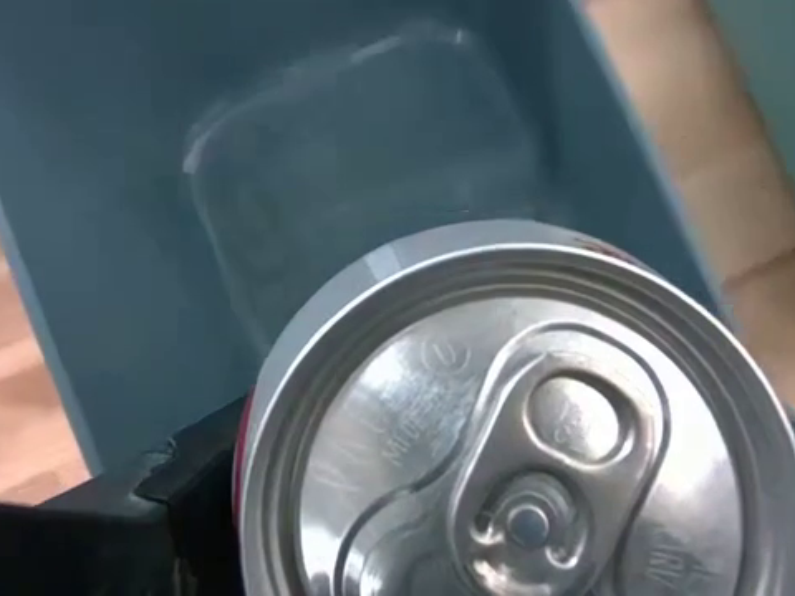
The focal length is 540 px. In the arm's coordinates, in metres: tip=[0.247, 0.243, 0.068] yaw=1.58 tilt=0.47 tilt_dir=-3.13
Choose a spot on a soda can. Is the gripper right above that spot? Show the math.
Soda can: pixel (524, 432)
Spot straight below the gripper: (469, 397)
Offset right in the picture ≈ 0.003 m
Offset up in the picture ≈ -0.002 m
Picture right, in the arm's axes = (cos(yaw), sin(yaw)) = (cos(1.58), sin(1.58)) = (-0.009, 1.000)
Picture up, in the arm's axes = (-sin(yaw), cos(yaw)) = (-1.000, -0.009)
Move = offset right × picture right + offset up × picture up = 0.003 × (-0.009, 1.000) + (-0.002) × (-1.000, -0.009) = (0.002, 0.003) m
Target = tip + move = (0.247, 0.243) + (0.002, 0.003) = (0.249, 0.246) m
Length of the move = √(0.002² + 0.003²) = 0.004 m
Lined up (within 0.02 m)? 0.004 < 0.02, so yes
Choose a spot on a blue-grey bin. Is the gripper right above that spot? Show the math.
Blue-grey bin: pixel (86, 249)
Spot straight below the gripper: (469, 397)
Offset right in the picture ≈ -0.086 m
Offset up in the picture ≈ 0.033 m
Picture right, in the arm's axes = (cos(yaw), sin(yaw)) = (cos(1.58), sin(1.58)) = (-0.009, 1.000)
Picture up, in the arm's axes = (-sin(yaw), cos(yaw)) = (-1.000, -0.009)
Move = offset right × picture right + offset up × picture up = -0.086 × (-0.009, 1.000) + 0.033 × (-1.000, -0.009) = (-0.032, -0.086) m
Target = tip + move = (0.247, 0.243) + (-0.032, -0.086) = (0.215, 0.157) m
Length of the move = √((-0.032)² + (-0.086)²) = 0.092 m
Lined up (within 0.02 m)? 0.092 ≥ 0.02, so no
